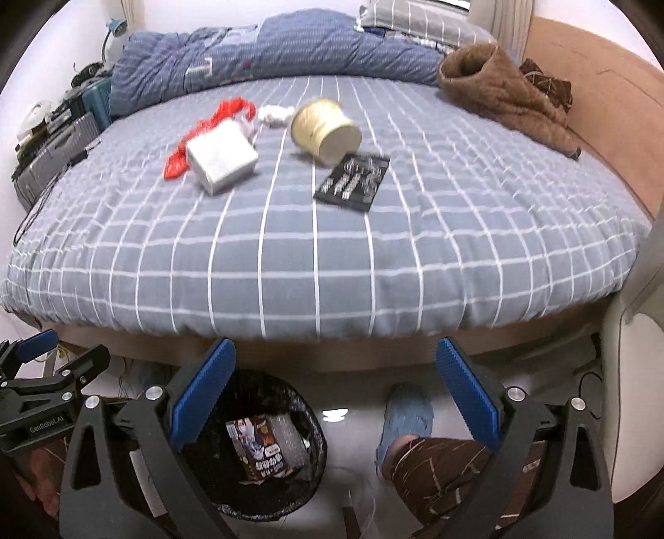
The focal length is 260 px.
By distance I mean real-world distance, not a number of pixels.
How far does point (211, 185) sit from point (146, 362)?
66.6 centimetres

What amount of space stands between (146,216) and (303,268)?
0.752ft

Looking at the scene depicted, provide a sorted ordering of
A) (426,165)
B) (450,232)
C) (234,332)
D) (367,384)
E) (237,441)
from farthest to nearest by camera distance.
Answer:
(367,384), (237,441), (426,165), (450,232), (234,332)

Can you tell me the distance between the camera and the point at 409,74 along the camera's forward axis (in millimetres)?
734

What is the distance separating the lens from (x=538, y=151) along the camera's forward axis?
1.368ft

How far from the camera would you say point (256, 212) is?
9.68 inches

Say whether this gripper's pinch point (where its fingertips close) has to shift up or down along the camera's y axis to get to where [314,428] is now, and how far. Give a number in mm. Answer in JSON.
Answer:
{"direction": "down", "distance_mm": 217}

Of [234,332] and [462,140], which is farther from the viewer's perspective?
[462,140]

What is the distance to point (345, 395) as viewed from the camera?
610mm

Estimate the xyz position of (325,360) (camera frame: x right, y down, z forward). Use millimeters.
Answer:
(-18, 133, 358)

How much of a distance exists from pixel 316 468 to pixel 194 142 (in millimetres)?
488

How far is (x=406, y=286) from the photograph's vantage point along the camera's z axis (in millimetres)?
224

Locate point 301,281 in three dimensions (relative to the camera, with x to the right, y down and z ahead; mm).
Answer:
(-31, 9, 216)

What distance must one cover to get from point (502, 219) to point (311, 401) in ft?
1.94

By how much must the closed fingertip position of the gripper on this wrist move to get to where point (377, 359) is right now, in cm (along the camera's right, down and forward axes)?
(5.8, 10.1, 24.5)

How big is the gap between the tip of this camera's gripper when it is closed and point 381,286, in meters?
0.10

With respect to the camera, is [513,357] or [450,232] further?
[513,357]

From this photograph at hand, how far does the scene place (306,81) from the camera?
0.70 m

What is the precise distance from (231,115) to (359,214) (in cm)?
28.5

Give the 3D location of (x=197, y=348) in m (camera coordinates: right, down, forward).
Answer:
(-0.202, 0.112, 0.314)

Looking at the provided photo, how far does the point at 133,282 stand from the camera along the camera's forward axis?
0.691ft

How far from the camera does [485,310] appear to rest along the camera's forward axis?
0.23 metres

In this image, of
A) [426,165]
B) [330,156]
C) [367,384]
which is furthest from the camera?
[367,384]

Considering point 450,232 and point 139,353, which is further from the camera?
point 139,353

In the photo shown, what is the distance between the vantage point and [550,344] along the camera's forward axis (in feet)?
1.57

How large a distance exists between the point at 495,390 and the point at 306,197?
0.796 feet

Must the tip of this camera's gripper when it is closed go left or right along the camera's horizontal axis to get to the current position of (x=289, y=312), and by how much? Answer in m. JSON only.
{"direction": "left", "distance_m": 0.043}
